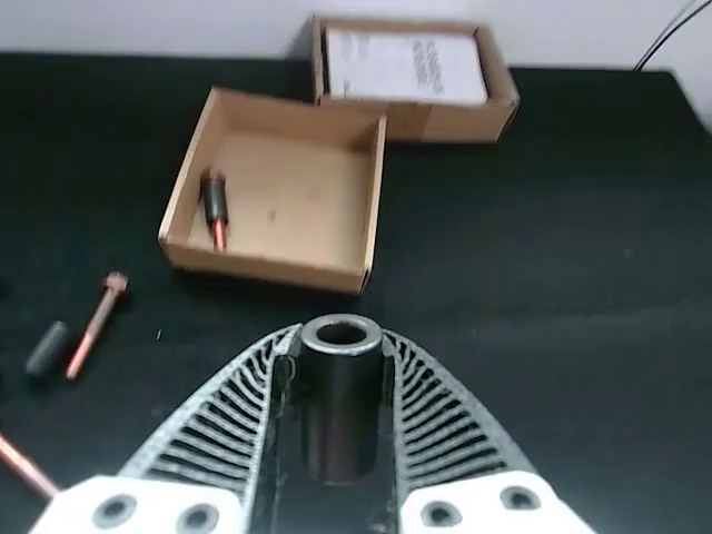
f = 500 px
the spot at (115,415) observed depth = 345 mm.
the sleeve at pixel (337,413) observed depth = 122 mm.
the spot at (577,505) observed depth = 342 mm.
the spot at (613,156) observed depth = 526 mm.
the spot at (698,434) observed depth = 375 mm.
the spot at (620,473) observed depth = 356 mm.
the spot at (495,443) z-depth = 90 mm.
